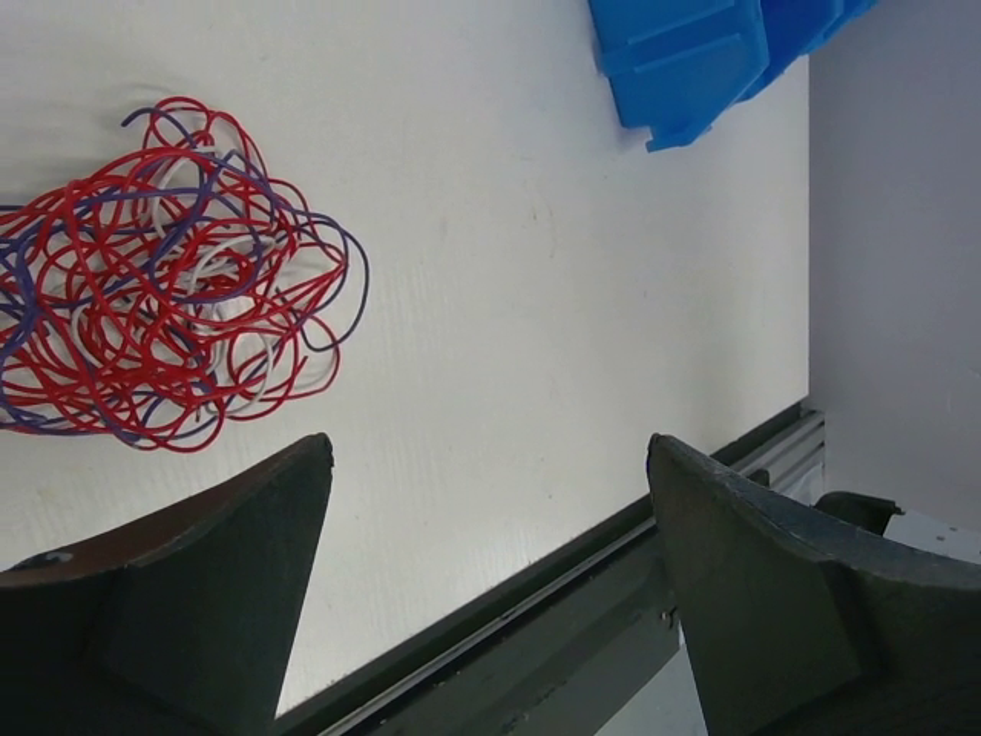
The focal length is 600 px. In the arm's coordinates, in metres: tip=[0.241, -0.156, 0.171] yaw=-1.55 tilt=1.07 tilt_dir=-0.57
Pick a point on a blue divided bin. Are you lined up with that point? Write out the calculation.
Blue divided bin: pixel (679, 60)
Going straight down, the gripper lands at: (235, 398)
Error right in the picture ≈ 0.264 m
Error up in the picture ≈ 0.206 m
Picture right, in the arm's axes = (cos(yaw), sin(yaw)) = (cos(-1.55), sin(-1.55)) = (0.021, -1.000)
Picture up, in the arm's axes = (-sin(yaw), cos(yaw)) = (1.000, 0.021)
Move = error right × picture right + error up × picture up = 0.264 × (0.021, -1.000) + 0.206 × (1.000, 0.021) = (0.212, -0.260) m
Goal = tip + move = (0.241, -0.156) + (0.212, -0.260) = (0.453, -0.416) m
Distance to move = √(0.212² + (-0.260)²) = 0.335 m
Lined up (within 0.02 m)? 0.335 ≥ 0.02, so no
